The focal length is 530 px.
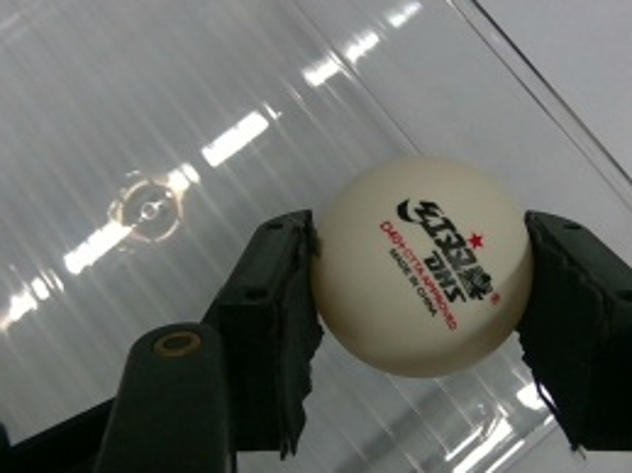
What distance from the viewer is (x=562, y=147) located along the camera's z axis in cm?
16.3

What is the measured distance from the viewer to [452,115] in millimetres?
167

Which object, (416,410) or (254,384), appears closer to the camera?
(254,384)

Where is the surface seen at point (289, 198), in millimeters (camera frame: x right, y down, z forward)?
(-8, -12, 168)

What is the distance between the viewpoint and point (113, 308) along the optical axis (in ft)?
0.551

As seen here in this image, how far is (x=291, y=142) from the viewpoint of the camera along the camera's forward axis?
16.9 centimetres

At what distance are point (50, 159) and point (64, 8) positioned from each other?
5.0cm

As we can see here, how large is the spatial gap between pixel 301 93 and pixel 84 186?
0.242 feet

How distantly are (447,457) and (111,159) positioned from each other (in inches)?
5.45

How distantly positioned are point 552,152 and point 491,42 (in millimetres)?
41

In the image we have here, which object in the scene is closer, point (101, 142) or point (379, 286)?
point (379, 286)

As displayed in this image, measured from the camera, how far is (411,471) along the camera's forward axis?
0.156 m

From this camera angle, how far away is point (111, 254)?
0.557 ft

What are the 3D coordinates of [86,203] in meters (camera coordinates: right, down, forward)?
(-0.071, -0.010, 0.172)

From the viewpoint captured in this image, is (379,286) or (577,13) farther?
(577,13)

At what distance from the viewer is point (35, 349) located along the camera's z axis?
0.553 feet

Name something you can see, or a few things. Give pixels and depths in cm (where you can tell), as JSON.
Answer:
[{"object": "white ping-pong ball", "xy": [425, 264], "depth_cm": 7.3}, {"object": "clear plastic box", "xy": [98, 128]}]

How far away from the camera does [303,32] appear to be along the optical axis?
6.80 inches
